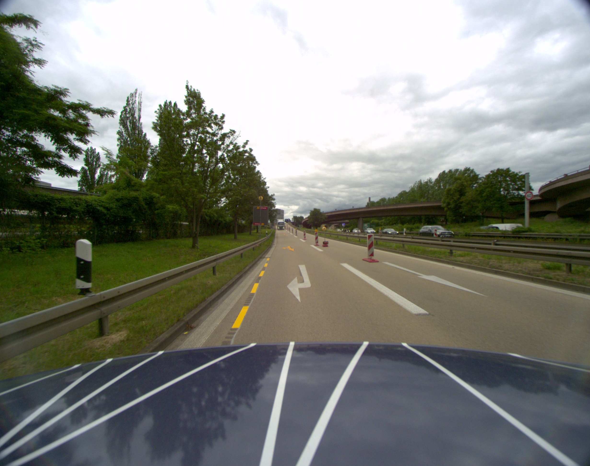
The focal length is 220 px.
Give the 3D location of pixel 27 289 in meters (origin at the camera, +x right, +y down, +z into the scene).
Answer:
(-6.07, 1.28, 4.89)

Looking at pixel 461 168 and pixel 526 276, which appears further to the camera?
pixel 461 168

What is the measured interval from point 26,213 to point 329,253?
1476 cm

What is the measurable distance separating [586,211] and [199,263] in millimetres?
74956

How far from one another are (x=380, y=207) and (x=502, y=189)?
1216 inches

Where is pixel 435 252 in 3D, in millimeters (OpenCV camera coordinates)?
(7262, 1011, 11425)

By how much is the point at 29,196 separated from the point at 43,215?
92 cm

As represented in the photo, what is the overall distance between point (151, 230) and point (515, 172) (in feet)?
185

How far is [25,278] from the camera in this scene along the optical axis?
5367 millimetres

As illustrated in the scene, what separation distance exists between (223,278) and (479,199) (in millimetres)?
61346

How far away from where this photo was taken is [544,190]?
40.7 m

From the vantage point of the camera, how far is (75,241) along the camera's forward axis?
36.6 feet

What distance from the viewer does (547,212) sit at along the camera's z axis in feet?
204

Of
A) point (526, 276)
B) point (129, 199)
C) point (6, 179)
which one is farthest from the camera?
point (129, 199)

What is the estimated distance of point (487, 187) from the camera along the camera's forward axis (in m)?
43.2

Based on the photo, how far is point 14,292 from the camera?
15.0 feet

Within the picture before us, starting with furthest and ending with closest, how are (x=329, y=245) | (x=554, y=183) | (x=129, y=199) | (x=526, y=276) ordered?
1. (x=554, y=183)
2. (x=329, y=245)
3. (x=129, y=199)
4. (x=526, y=276)

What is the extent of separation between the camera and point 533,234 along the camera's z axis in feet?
57.1

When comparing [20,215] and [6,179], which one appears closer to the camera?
[6,179]

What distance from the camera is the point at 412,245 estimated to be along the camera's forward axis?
12446 millimetres

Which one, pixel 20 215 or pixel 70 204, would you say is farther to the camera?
pixel 70 204

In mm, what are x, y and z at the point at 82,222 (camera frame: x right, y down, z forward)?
(-11141, -538, 11328)

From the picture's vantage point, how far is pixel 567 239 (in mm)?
14720
